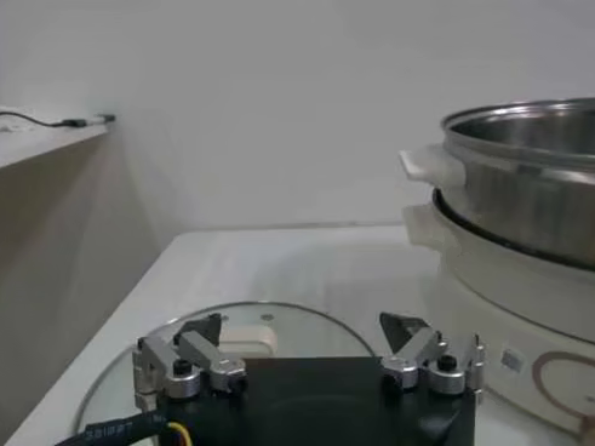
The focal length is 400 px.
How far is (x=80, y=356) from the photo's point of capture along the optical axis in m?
0.43

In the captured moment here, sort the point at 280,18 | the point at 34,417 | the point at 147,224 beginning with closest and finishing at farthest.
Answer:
1. the point at 34,417
2. the point at 280,18
3. the point at 147,224

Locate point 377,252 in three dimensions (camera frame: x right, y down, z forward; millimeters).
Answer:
(121, 45, 614)

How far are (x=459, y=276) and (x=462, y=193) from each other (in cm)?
7.6

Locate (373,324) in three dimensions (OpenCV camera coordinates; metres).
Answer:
(0.086, 0.115, 0.455)

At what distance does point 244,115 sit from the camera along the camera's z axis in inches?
26.31

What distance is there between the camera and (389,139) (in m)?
0.66

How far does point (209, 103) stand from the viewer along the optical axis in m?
0.67

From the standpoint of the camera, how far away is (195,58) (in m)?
0.64

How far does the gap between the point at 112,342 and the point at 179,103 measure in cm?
40.7

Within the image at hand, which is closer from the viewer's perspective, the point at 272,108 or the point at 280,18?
the point at 280,18

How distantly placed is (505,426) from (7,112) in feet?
2.75

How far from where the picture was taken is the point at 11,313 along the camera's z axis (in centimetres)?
86.9

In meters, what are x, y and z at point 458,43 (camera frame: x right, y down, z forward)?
(0.238, -0.266, 0.599)

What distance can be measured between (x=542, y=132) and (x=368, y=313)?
273 millimetres

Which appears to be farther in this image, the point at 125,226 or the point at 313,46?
the point at 125,226

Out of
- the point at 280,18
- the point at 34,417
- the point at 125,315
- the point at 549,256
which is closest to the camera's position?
the point at 549,256

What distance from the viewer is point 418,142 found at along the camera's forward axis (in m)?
0.66

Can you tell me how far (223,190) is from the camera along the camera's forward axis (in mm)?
719

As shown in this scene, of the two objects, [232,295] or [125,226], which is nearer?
[232,295]

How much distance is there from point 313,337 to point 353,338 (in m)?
0.04

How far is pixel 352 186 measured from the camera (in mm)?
695

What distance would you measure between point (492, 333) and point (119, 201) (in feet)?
2.18
